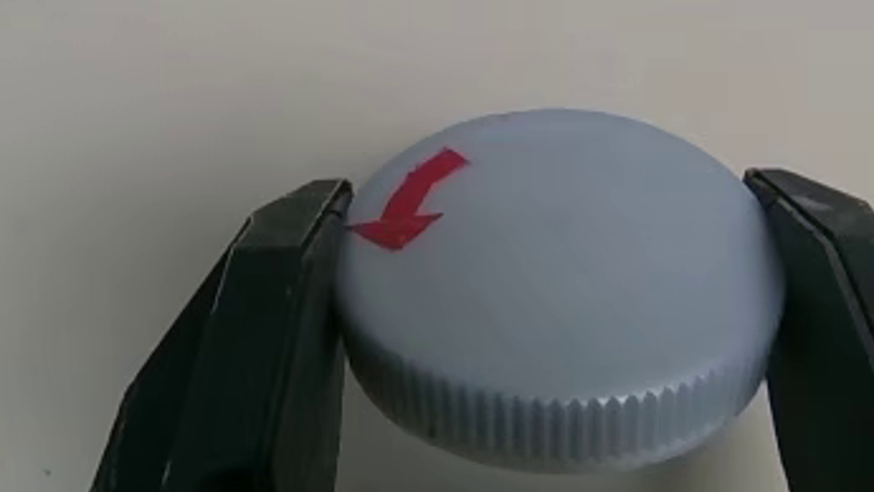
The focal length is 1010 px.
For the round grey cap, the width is 5 cm.
